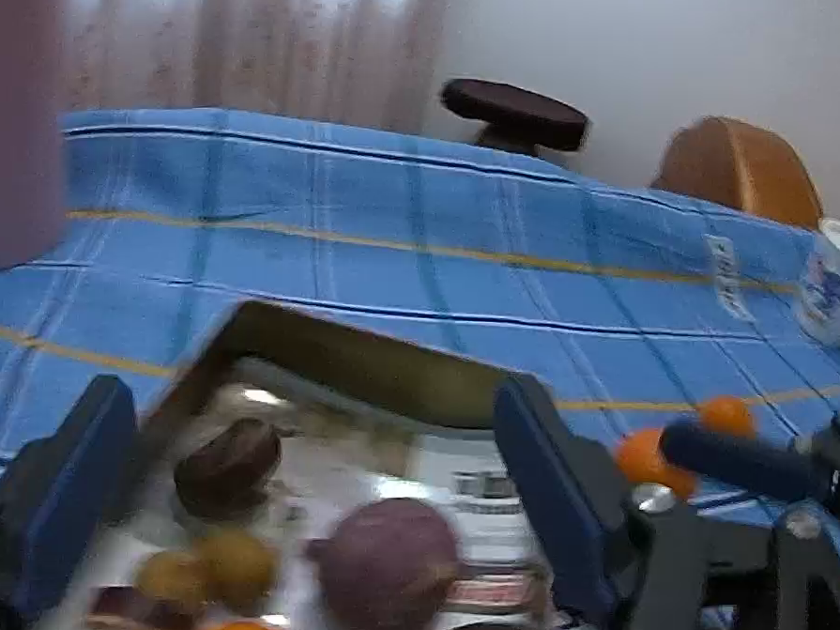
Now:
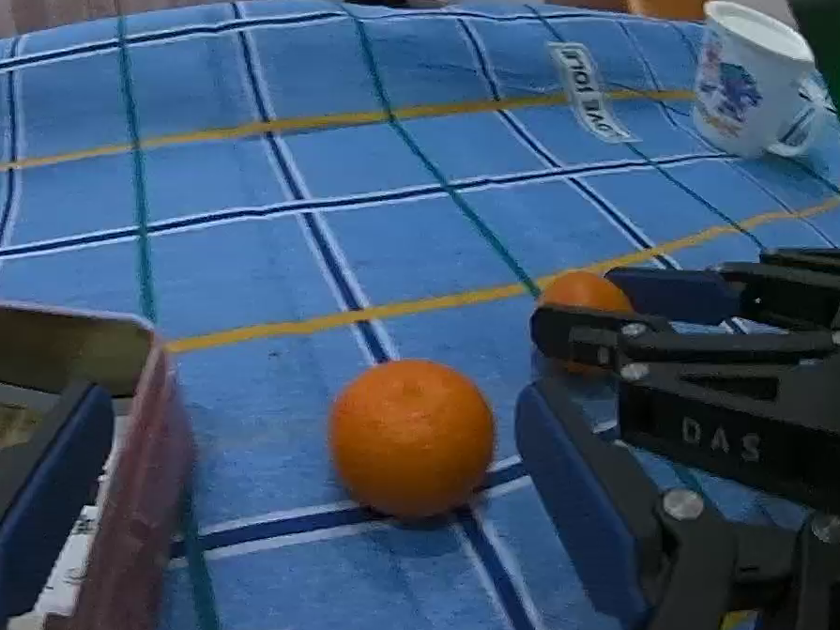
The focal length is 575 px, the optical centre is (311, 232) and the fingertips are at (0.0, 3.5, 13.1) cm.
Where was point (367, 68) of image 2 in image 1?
[586, 229]
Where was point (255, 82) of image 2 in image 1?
[509, 221]
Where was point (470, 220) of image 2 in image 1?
[656, 357]
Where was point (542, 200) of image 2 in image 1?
[697, 352]
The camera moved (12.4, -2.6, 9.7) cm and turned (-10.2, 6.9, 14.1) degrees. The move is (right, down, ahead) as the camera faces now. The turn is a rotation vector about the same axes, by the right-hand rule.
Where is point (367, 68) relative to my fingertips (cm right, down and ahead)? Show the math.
In image 1: (586, 229)
Lens distortion: too large to triangulate
Depth ≈ 35.7 cm
Right of the camera ≈ 3.6 cm
Down from the camera ≈ -10.6 cm
From the fingertips = (right, down, depth) - fingertips = (3.6, -10.6, 35.7) - (0.0, 3.5, 13.1) = (3.6, -14.1, 22.6) cm
Between the fingers? no
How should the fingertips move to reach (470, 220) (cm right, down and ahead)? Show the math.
In image 1: (656, 357)
Lens distortion: too large to triangulate
Depth ≈ 27.2 cm
Right of the camera ≈ 7.8 cm
Down from the camera ≈ -0.6 cm
From the fingertips = (right, down, depth) - fingertips = (7.8, -0.6, 27.2) - (0.0, 3.5, 13.1) = (7.8, -4.1, 14.1) cm
Between the fingers? no
